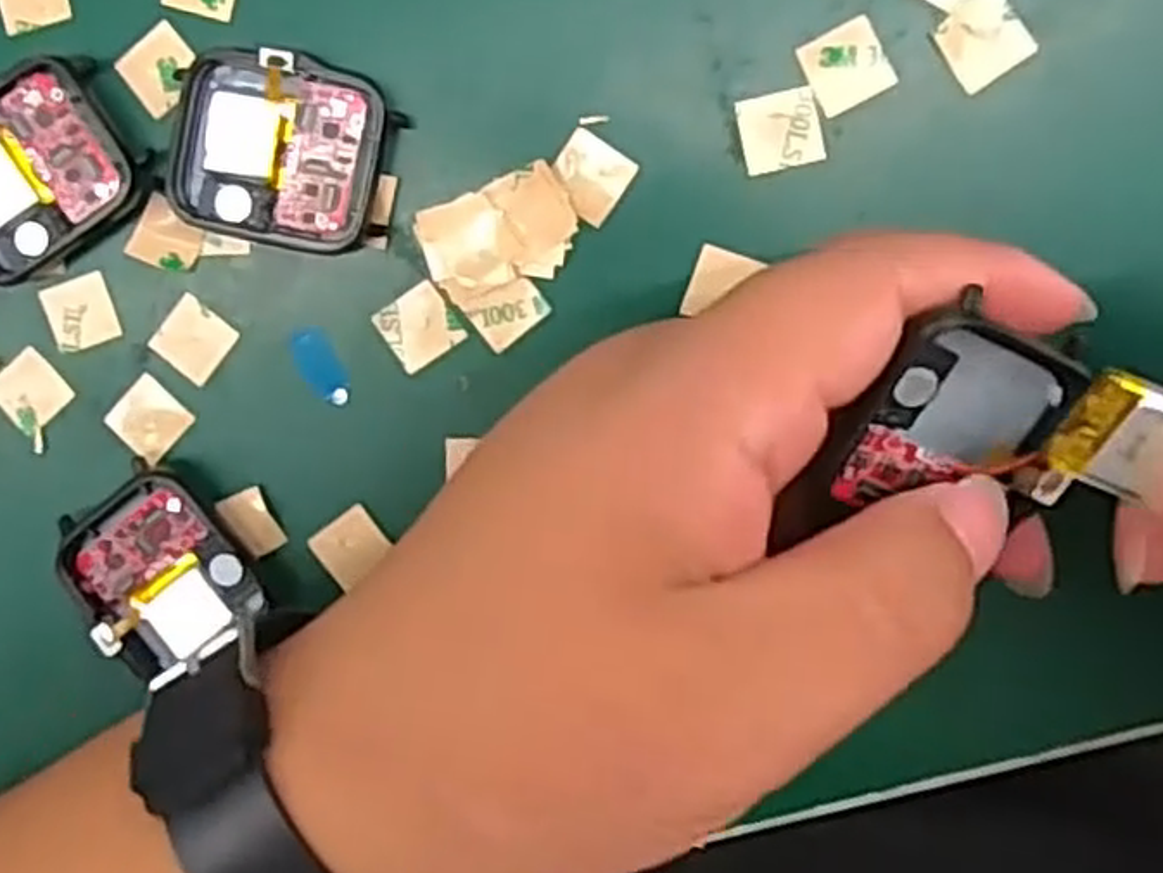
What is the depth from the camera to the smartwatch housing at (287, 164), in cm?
23.6
